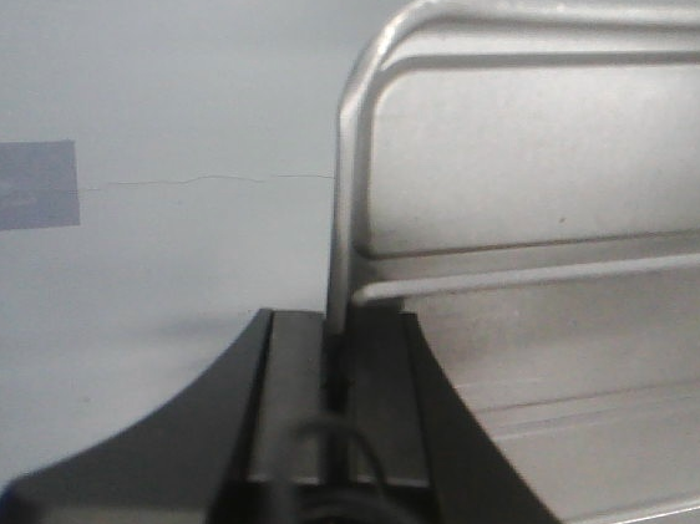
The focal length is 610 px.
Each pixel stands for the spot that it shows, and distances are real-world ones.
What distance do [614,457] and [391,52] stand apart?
0.141 meters

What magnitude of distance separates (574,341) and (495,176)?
5.3 centimetres

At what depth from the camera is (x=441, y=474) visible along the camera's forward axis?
0.074 m

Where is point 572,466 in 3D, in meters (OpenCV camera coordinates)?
(0.063, 0.058, 0.185)

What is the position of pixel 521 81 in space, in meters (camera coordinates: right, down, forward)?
(0.036, -0.038, 0.129)

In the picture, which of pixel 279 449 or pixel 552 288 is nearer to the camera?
pixel 279 449

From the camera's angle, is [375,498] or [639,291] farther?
[639,291]

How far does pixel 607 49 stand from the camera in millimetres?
130

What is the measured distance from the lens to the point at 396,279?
12.7 centimetres

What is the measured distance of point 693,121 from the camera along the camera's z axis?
0.143m

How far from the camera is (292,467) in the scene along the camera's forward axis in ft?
0.270

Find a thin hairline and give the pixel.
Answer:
[213,178]

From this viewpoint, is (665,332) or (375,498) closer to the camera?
(375,498)

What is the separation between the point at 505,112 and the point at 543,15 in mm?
22

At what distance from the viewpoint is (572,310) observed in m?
0.157

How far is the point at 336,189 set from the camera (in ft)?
0.384

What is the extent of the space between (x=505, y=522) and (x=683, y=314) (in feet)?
0.416

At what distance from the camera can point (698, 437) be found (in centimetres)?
19.7
